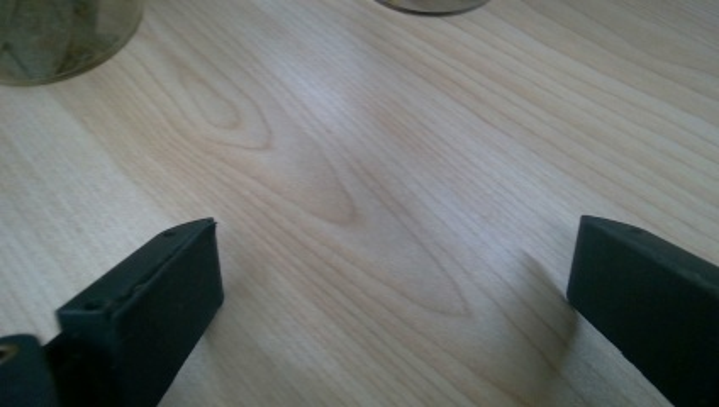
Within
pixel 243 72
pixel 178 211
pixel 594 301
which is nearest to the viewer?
pixel 594 301

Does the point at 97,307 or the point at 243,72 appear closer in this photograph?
the point at 97,307

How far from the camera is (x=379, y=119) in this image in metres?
0.12

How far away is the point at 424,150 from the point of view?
0.12 m

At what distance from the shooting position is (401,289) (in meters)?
0.10

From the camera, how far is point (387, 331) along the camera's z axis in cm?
9.3

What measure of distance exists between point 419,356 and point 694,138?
114 mm

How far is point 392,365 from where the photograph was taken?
0.09 meters

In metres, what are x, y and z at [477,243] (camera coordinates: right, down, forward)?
(0.033, 0.011, 0.103)

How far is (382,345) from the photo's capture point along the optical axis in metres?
0.09

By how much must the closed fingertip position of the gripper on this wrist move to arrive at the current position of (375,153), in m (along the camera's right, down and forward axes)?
(-0.004, -0.022, 0.002)

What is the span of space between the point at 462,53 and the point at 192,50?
97 mm

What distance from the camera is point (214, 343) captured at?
0.298 ft

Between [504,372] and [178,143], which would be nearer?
[504,372]

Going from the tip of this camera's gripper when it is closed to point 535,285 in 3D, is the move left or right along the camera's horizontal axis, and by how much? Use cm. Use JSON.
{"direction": "right", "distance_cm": 3.8}

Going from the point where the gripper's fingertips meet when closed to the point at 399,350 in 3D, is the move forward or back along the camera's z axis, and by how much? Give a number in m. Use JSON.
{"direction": "back", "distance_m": 0.021}

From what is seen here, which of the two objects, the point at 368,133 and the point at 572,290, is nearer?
the point at 572,290

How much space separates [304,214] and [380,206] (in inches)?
0.87

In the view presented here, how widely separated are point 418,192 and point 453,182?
12mm

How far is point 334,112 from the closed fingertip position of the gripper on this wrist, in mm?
41

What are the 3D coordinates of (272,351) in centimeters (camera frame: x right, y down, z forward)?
(-2.1, 3.7, 9.0)

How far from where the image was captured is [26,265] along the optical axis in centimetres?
9.8

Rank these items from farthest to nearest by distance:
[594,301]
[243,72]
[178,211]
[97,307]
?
[243,72], [178,211], [594,301], [97,307]

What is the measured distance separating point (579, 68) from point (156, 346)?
0.492 feet

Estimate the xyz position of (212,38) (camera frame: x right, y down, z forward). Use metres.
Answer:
(-0.053, -0.060, 0.134)

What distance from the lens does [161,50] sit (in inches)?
5.16
